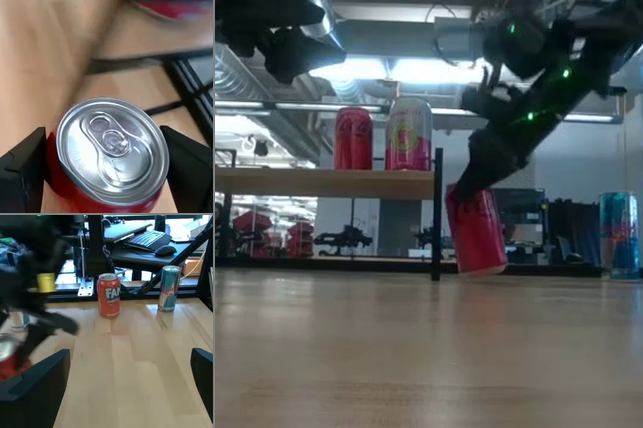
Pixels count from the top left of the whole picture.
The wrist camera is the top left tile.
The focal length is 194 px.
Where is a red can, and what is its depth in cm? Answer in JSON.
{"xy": [108, 155], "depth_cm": 8.3}
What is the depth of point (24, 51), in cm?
25.0
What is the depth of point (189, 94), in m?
0.282
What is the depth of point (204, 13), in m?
0.121
